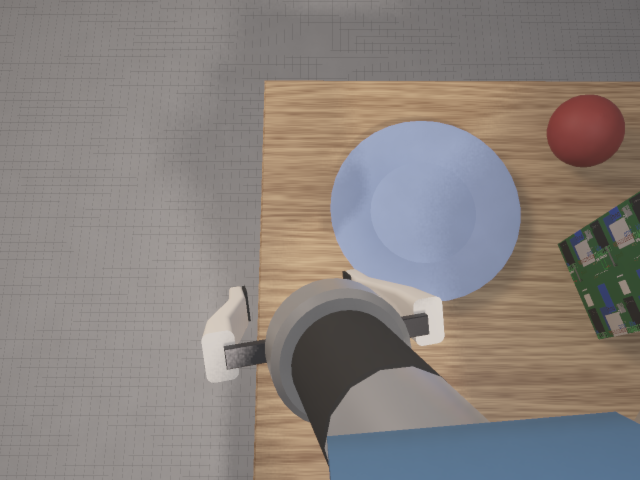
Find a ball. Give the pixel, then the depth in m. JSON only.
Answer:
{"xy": [585, 130], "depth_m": 0.524}

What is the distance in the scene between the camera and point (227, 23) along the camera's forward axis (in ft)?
4.53

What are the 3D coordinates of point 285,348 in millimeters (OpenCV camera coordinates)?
(-16, 51, 282)

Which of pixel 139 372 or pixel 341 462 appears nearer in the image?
pixel 341 462

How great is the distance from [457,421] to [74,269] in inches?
47.07

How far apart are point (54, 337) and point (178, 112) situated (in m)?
0.54

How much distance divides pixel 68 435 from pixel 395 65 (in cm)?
103.3

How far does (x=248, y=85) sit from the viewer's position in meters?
1.34

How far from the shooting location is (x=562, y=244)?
0.55 meters

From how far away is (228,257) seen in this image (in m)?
1.24

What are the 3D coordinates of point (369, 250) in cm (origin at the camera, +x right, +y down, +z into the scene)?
(4.6, 1.0, 54.9)

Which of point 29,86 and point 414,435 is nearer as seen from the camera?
point 414,435

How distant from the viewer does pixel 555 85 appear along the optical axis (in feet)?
1.98

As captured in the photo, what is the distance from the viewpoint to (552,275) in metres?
0.55

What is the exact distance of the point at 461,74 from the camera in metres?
1.35

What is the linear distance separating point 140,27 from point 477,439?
1421 mm

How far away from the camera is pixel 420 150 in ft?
1.89

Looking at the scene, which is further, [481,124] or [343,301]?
[481,124]
